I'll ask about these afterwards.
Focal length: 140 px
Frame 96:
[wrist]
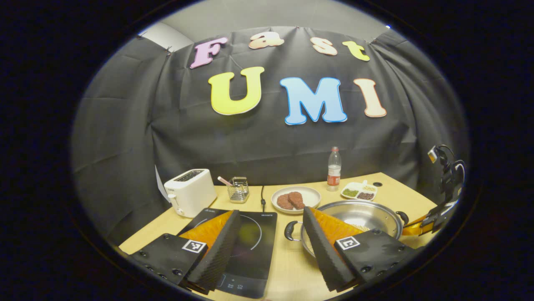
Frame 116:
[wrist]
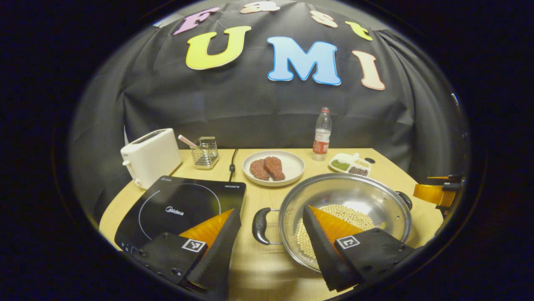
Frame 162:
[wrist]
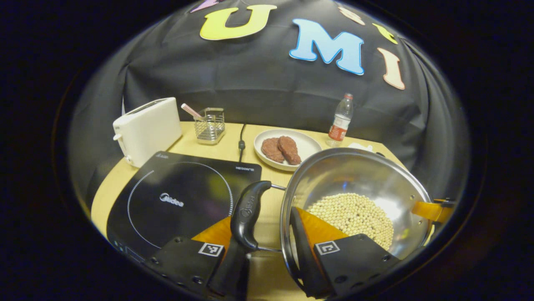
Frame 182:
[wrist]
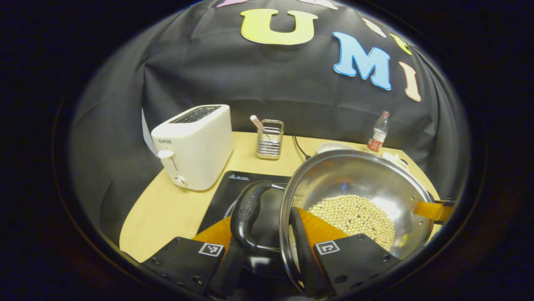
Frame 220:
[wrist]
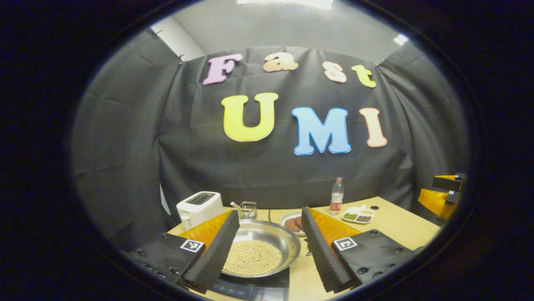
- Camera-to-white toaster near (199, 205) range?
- 45.7cm
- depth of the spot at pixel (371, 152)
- 76.6cm
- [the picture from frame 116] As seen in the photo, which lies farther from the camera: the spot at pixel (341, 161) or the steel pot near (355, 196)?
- the spot at pixel (341, 161)
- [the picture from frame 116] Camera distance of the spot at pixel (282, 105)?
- 57.8cm
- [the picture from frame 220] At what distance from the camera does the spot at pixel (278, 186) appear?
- 81.0cm
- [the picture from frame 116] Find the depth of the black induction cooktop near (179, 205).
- 22.8cm
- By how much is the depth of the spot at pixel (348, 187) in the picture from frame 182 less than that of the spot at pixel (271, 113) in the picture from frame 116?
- 37.9cm
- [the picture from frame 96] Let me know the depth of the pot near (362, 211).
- 33.0cm
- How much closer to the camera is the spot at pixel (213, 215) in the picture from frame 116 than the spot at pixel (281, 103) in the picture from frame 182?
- 29.6cm
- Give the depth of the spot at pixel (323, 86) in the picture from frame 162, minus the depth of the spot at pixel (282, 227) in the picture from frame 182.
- 36.9cm
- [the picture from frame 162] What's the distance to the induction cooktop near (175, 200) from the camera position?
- 17.4cm
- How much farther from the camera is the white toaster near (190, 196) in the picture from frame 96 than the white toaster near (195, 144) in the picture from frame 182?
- 20.6cm
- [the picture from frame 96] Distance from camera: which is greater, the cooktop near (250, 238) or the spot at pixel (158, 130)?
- the spot at pixel (158, 130)
